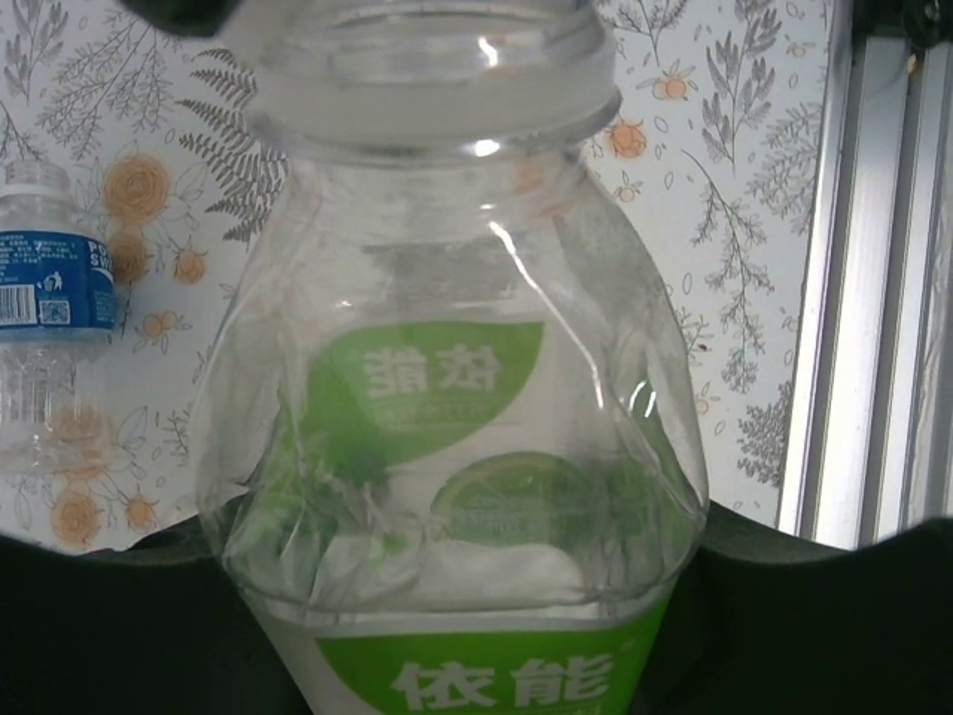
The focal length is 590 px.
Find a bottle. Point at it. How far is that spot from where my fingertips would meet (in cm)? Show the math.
Where the fingertips would meet: at (475, 432), depth ≈ 14.9 cm
Bottle: at (54, 267), depth ≈ 27.8 cm
Forward = object depth - fingertip depth = 27.8 - 14.9 = 12.9 cm
Right of the fingertips ≈ -20.2 cm
Down from the fingertips ≈ -6.3 cm
Total distance = sqrt(forward^2 + right^2 + down^2) = sqrt(12.9^2 + (-20.2)^2 + (-6.3)^2) = 24.8 cm
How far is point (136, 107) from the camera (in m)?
0.335
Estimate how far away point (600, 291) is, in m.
0.306
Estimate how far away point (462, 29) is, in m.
0.315
